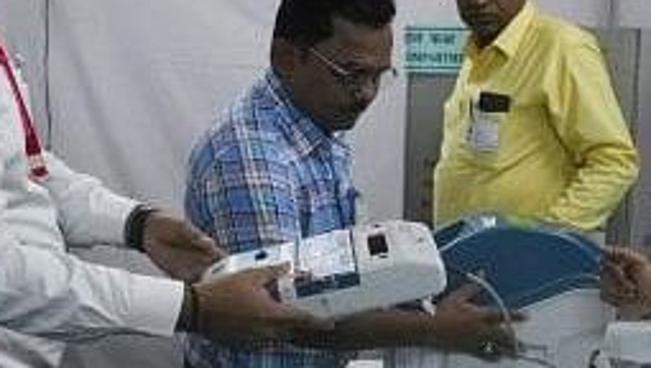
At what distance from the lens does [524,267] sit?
4.69ft

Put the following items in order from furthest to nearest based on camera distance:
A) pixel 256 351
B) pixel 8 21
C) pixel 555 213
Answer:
pixel 8 21, pixel 555 213, pixel 256 351

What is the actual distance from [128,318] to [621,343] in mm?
704

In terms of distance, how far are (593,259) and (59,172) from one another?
2.87 ft

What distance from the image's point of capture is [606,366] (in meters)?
1.59

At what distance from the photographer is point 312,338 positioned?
142 cm

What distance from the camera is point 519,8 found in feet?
8.85

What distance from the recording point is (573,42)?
8.58ft

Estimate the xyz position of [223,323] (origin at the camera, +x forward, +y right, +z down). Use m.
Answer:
(1.28, -0.12, 0.17)

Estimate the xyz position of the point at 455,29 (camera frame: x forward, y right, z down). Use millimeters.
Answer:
(3618, 449, -531)

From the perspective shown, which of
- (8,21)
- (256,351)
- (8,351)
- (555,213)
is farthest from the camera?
(8,21)

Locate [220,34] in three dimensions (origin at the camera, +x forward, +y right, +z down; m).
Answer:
(3.56, -0.35, -0.50)

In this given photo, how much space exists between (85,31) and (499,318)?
2382 mm

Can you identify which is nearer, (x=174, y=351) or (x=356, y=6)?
(x=356, y=6)

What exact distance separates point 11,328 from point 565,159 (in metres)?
1.75

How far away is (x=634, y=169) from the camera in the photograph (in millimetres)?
2586

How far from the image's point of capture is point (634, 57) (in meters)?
2.82

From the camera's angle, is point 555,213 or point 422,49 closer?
point 555,213

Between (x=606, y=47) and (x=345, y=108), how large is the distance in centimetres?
153

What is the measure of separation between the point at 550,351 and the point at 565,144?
126 cm

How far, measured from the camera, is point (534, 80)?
2.62m

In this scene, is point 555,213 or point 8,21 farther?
point 8,21

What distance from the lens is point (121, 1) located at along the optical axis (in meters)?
3.48
